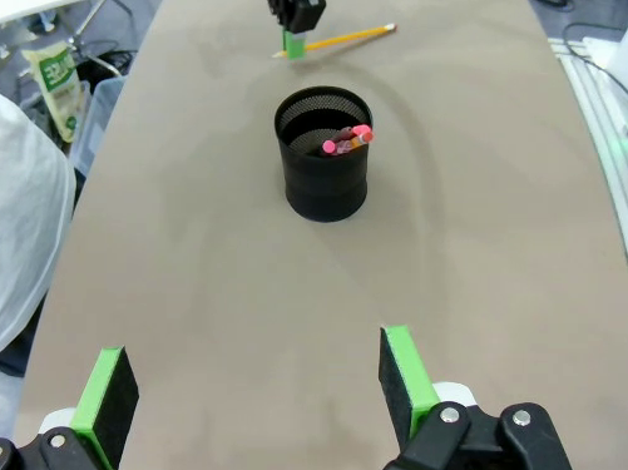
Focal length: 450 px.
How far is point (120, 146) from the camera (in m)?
0.53
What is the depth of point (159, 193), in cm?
48.5
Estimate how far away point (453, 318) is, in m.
0.36
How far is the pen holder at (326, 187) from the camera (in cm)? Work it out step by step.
Physical span ≈ 12.5 cm
Opposite edges: (323, 87), (323, 221)
Span in pixels = 221 - 87 = 134 px
Distance = focal length · physical span / span in pixels = 450 · 12.5 / 134 = 42.0 cm
